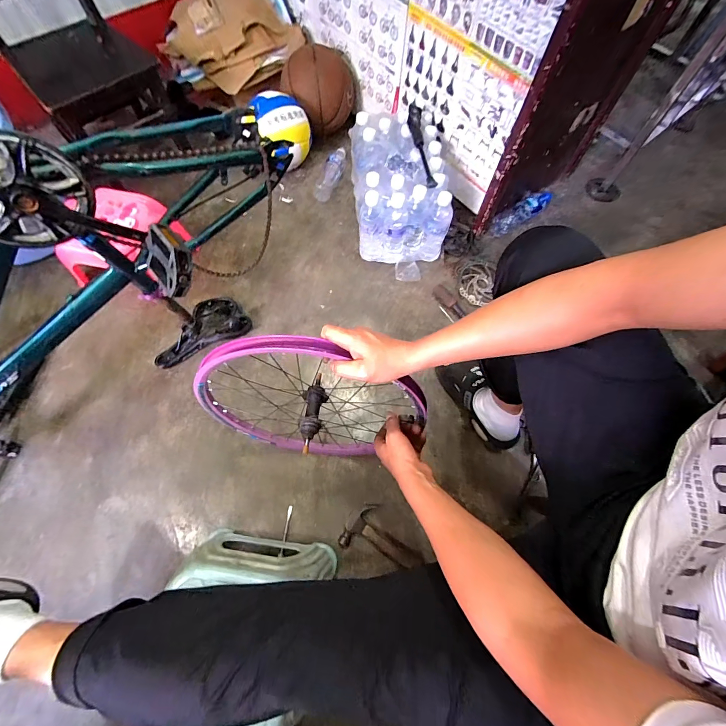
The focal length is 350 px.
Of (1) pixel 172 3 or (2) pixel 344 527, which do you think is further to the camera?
(1) pixel 172 3

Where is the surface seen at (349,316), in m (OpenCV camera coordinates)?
(-0.038, -0.126, 0.950)

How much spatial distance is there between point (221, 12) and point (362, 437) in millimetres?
1387

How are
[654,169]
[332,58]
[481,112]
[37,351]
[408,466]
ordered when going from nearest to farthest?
[408,466] → [37,351] → [481,112] → [332,58] → [654,169]

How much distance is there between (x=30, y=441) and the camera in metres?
0.834

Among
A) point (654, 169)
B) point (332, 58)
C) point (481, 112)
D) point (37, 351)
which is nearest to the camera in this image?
point (37, 351)

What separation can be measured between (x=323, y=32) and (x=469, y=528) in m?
1.503

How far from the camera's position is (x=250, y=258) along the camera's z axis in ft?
3.542

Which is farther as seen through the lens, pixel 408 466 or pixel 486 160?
pixel 486 160

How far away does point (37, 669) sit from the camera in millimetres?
449

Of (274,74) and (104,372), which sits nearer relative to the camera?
(104,372)

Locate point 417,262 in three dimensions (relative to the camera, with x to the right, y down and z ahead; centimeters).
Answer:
(16.1, -29.9, 104.4)

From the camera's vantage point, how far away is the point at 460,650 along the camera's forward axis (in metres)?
0.389

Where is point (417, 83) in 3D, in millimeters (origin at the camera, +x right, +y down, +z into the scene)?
(154, -787, 987)

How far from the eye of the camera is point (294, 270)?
3.365ft

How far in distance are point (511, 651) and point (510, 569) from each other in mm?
75

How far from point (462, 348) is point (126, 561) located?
2.646 feet

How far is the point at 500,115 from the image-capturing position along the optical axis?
847 millimetres

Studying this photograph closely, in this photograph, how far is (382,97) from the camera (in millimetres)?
1111

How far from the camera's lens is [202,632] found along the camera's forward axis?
44.5cm

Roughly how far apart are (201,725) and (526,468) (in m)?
0.724

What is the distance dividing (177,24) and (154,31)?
0.282ft

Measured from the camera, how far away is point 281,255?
1.029 metres
